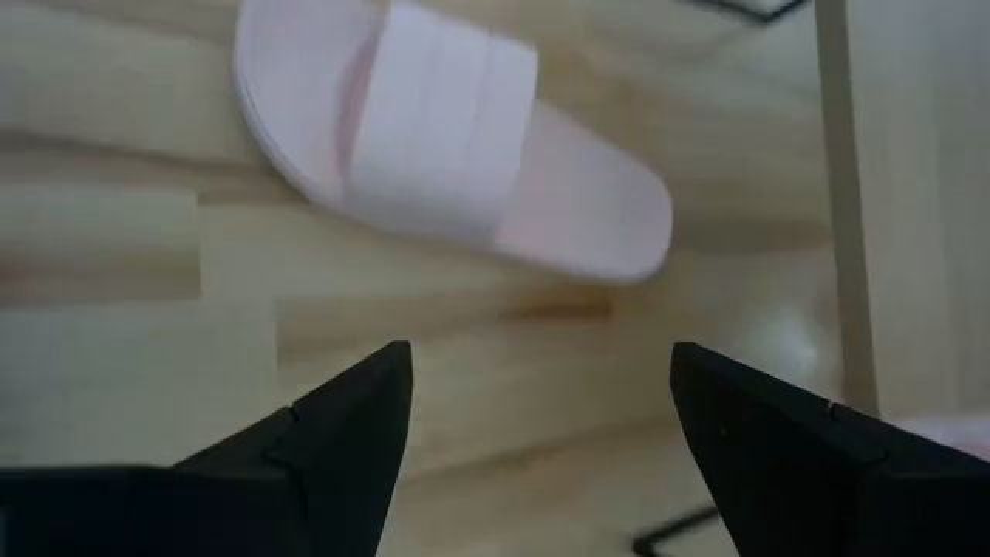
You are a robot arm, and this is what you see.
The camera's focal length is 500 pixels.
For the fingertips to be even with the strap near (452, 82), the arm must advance 13.4cm.
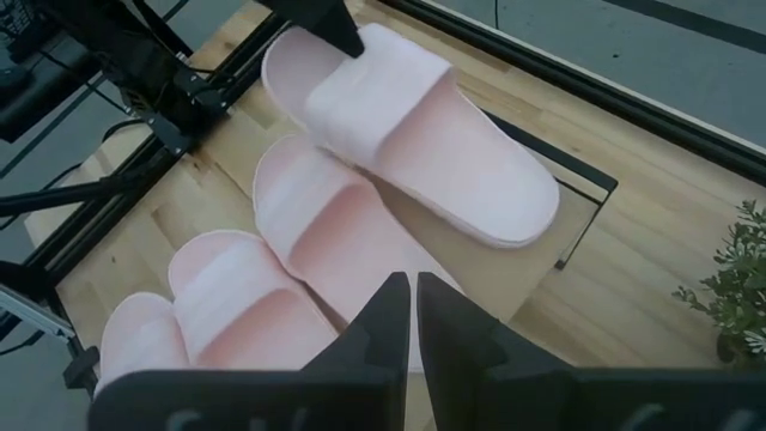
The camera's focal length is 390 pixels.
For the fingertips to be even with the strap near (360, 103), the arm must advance 19.3cm.
